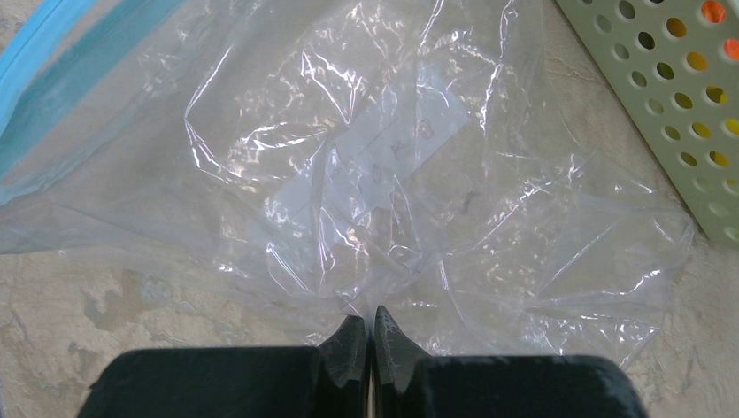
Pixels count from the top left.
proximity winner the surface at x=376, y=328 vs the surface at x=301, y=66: The surface at x=376, y=328.
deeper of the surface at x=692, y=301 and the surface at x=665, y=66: The surface at x=692, y=301.
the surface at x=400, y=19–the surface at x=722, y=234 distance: 192 mm.
